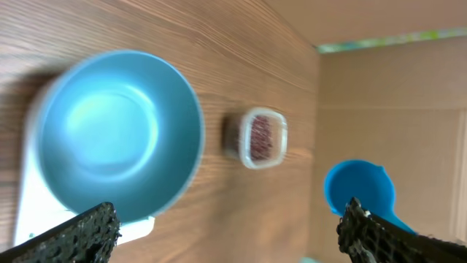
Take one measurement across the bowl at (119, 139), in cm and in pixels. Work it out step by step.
True span ≈ 16.4 cm
Edge pixels: (37, 117), (201, 152)
Span in pixels = √((201 − 37)² + (152 − 117)²) = 168 px
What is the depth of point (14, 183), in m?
0.23
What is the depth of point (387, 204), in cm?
32.3
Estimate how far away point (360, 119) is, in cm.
83.1
